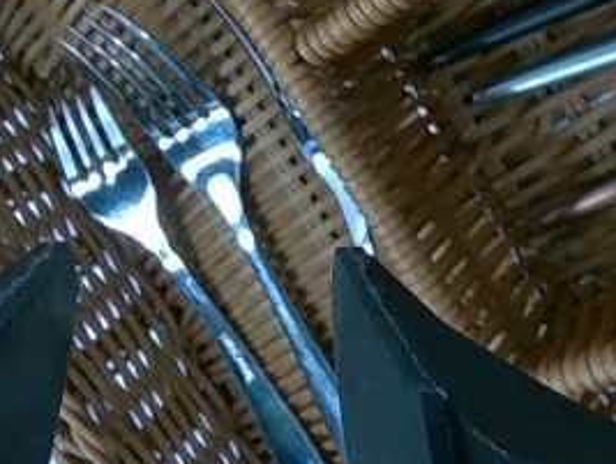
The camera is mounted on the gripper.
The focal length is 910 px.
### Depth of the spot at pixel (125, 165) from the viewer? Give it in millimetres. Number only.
268

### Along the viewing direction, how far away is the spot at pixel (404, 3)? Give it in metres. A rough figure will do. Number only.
0.17

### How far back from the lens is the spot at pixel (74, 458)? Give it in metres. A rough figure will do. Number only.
0.26

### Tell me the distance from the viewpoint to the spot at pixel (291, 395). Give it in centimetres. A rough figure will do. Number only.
28

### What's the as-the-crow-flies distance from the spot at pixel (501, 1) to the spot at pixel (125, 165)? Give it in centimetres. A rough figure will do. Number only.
12

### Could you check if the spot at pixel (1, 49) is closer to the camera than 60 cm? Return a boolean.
true

